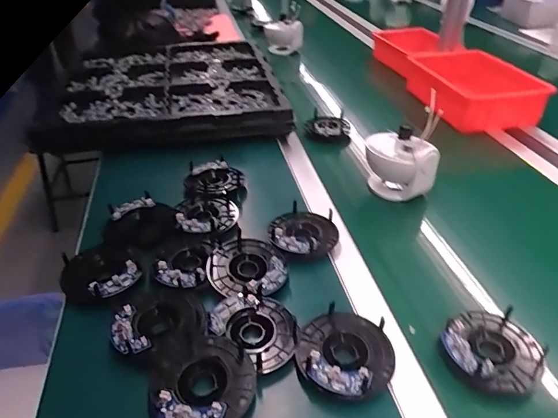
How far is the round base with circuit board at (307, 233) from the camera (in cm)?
62.9
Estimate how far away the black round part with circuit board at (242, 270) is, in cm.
56.4
